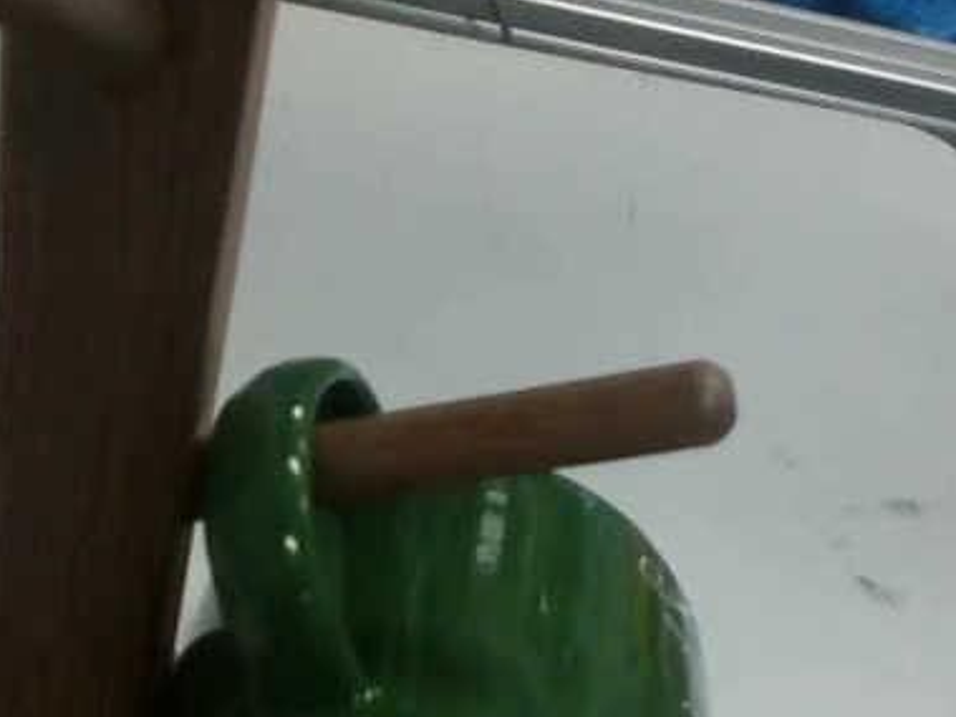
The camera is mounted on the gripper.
Splitting the picture with one vertical line so the wooden mug tree and the low peg land on different sides, which side gets the low peg: right or left?
right

After turning this image a quarter turn counterclockwise, is the green mug below or above the wooden mug tree?
above

Once the picture is rotated 180 degrees, which would have the smaller top-origin y pixel value, the wooden mug tree or the green mug?
the green mug

